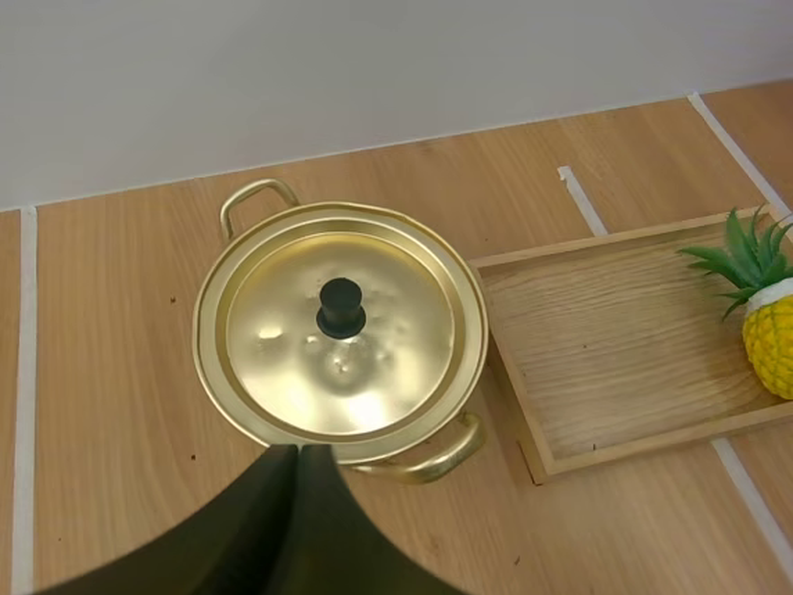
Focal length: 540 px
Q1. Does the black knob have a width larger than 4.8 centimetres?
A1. nope

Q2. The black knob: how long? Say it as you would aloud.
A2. three centimetres

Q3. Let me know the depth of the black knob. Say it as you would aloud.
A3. twenty-nine centimetres

